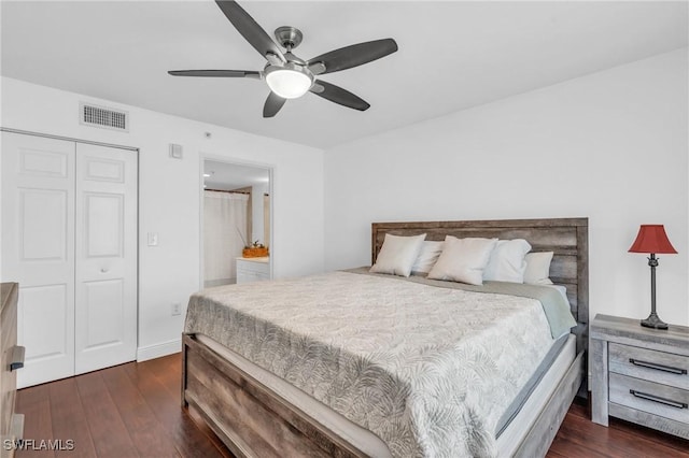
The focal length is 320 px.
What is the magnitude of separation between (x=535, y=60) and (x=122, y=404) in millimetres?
3898

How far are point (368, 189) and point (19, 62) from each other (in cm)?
335

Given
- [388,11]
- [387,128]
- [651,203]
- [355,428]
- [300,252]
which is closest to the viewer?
[355,428]

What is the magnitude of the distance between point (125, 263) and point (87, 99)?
5.06 feet

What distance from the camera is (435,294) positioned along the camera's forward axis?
7.30 feet

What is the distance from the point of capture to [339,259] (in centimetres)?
464

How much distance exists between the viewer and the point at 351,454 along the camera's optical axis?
1.12m

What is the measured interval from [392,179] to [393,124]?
2.11 feet

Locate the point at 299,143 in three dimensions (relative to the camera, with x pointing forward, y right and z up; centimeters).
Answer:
(454, -63, 121)

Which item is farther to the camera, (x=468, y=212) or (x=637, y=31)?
(x=468, y=212)

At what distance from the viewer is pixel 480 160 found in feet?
10.4

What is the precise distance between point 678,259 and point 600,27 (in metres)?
1.63

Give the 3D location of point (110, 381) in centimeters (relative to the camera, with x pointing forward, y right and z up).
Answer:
(273, -198, -129)

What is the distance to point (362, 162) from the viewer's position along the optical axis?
4312mm

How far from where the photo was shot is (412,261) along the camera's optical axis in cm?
306

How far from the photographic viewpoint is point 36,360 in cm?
267

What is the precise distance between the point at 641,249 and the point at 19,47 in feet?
14.0

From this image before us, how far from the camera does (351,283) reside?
2.68 meters

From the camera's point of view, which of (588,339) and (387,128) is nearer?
(588,339)

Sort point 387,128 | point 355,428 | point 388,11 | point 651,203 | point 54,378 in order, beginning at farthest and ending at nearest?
point 387,128
point 54,378
point 651,203
point 388,11
point 355,428

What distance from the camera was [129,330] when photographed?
124 inches

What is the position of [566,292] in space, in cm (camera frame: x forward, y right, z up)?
(257, 178, -51)

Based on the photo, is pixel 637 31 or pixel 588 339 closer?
pixel 637 31
